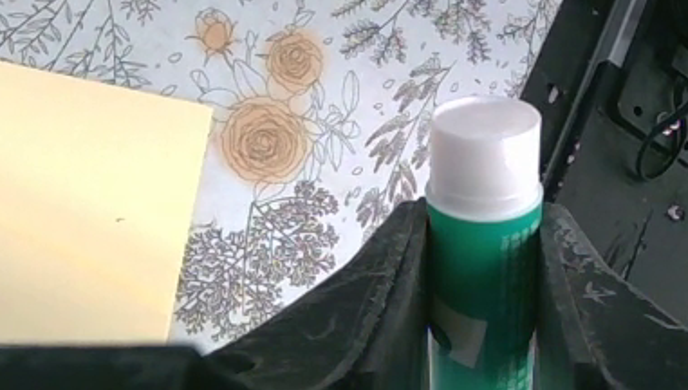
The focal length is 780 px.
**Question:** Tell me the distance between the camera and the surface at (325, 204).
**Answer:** 379 mm

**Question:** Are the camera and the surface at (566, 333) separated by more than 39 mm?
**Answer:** yes

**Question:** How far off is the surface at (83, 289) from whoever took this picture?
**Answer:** 345 mm

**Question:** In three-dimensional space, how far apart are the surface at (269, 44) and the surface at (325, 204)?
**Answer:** 81 mm

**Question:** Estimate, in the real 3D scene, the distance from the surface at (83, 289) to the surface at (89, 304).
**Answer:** 6 mm

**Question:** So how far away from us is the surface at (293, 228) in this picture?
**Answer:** 374 mm

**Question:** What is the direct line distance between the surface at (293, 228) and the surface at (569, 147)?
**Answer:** 163 mm

